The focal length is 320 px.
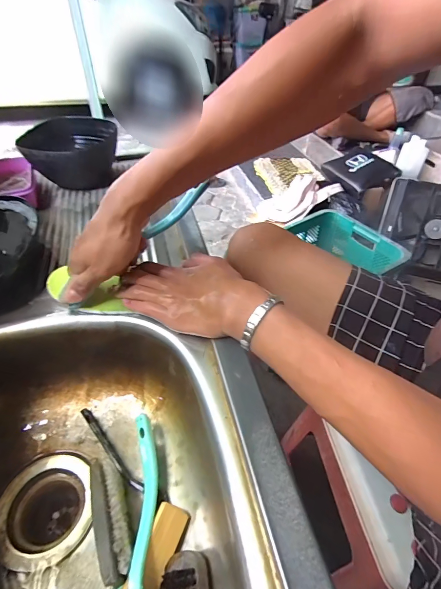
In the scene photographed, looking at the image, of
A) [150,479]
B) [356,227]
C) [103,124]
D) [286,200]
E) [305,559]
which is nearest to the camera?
[305,559]

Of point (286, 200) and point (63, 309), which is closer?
point (63, 309)

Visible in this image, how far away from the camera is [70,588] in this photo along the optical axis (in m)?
0.309

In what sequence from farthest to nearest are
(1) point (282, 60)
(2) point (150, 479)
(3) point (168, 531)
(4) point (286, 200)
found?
(4) point (286, 200) → (2) point (150, 479) → (3) point (168, 531) → (1) point (282, 60)

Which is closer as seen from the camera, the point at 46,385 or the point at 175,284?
the point at 175,284

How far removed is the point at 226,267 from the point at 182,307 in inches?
2.86

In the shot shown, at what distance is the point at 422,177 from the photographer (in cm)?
136.8

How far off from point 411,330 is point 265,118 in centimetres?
31.5

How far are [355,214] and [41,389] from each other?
51.27 inches

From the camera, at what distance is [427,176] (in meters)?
1.359

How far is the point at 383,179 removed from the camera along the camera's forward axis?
54.13 inches

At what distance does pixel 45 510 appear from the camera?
39.9cm

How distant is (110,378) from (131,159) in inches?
19.34

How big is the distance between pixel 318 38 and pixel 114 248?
0.248 meters

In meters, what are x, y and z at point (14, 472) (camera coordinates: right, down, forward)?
(-0.247, 0.213, 0.384)

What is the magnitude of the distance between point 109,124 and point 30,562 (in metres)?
0.683

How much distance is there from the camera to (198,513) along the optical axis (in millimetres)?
341

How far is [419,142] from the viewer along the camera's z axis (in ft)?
4.450

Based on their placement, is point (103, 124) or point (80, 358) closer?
point (80, 358)

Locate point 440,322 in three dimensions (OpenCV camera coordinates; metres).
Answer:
(0.278, 0.035, 0.404)

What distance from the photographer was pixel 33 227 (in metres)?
0.465

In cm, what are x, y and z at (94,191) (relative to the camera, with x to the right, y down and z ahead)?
(-23.7, -19.3, 60.1)

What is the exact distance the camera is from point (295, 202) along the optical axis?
172.3 cm
